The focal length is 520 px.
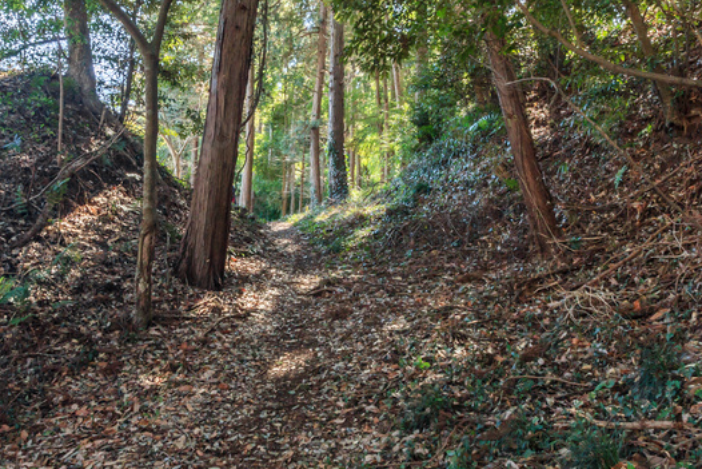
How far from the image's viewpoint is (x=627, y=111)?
7066 millimetres

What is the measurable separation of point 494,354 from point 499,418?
3.33 ft

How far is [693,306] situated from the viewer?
4.57 m

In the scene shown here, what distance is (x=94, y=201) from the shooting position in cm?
813

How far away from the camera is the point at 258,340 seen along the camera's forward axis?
6.44 metres

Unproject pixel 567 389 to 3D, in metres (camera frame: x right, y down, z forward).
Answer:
(1.57, 1.12, 4.22)

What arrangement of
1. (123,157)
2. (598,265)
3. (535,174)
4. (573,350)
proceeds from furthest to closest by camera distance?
(123,157)
(535,174)
(598,265)
(573,350)

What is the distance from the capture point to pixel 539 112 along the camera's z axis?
956 centimetres

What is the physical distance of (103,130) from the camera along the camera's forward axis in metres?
9.76

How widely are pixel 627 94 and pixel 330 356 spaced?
5.10m

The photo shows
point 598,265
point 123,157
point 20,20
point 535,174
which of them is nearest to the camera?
point 598,265

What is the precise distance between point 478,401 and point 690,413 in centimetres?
132

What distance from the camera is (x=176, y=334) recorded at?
6.20 meters

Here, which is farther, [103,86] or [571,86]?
[103,86]

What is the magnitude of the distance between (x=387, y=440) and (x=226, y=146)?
504 centimetres

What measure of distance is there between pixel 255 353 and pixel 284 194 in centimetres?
2675

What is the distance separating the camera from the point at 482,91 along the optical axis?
9.91 metres

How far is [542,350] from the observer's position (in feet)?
15.8

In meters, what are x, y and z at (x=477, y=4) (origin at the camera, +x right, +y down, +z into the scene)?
(1.31, -2.47, 5.53)

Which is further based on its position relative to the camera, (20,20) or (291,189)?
(291,189)

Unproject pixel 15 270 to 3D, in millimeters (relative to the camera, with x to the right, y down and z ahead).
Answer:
(-4227, 442, 6123)

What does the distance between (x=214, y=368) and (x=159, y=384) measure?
2.02 ft

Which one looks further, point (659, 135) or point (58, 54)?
point (58, 54)
